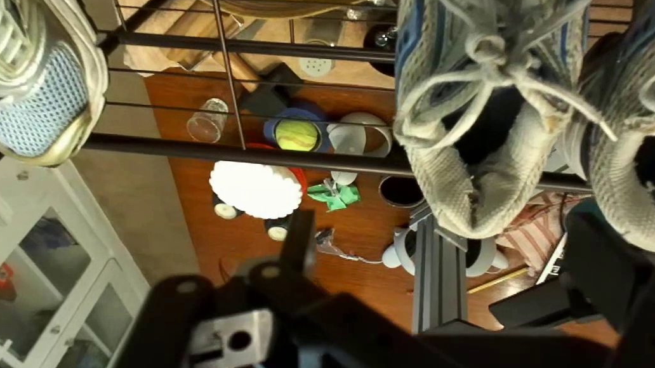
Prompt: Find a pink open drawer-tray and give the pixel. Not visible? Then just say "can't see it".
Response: can't see it

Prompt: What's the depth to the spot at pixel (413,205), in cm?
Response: ~72.2 cm.

